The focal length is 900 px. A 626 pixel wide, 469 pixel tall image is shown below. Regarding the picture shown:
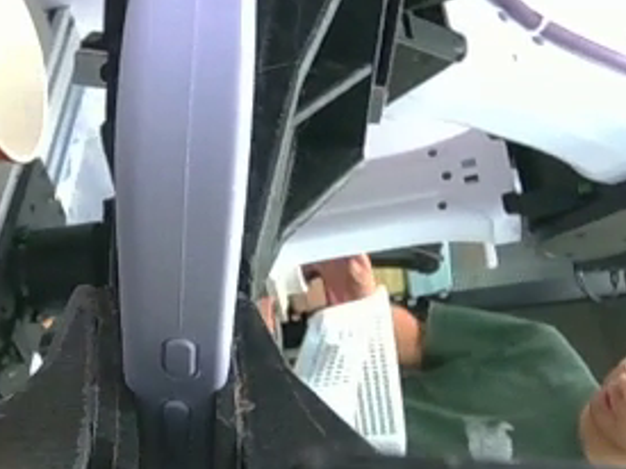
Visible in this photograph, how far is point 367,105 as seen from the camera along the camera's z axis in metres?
0.210

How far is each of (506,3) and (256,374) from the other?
32.0 cm

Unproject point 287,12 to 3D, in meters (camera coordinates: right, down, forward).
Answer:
(-0.005, -0.040, 0.162)

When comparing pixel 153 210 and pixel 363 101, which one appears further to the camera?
pixel 363 101

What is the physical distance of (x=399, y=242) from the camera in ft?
1.802

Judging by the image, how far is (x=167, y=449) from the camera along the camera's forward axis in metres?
0.102

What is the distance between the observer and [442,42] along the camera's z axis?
350 millimetres

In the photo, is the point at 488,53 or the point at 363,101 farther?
the point at 488,53

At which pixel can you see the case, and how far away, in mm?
[185, 55], 88 mm

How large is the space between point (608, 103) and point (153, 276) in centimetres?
37.2

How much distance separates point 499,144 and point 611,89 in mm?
112

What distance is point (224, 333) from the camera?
0.098m

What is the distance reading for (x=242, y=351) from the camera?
112 mm

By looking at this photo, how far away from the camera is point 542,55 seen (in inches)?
15.68

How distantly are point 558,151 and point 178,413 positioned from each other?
0.387m

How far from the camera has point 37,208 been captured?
65.1cm

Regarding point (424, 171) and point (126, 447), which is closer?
point (126, 447)

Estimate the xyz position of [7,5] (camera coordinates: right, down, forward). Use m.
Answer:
(-0.184, -0.138, 0.517)
